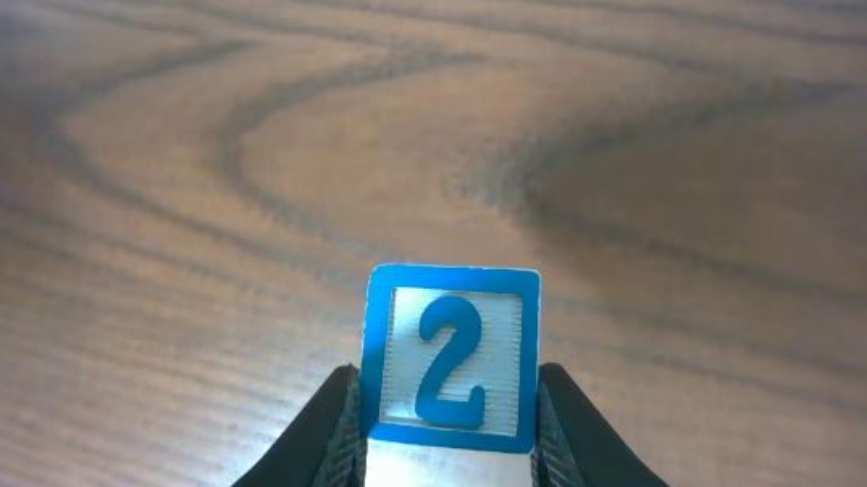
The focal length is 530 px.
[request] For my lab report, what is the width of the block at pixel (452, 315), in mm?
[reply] Roughly 29 mm.
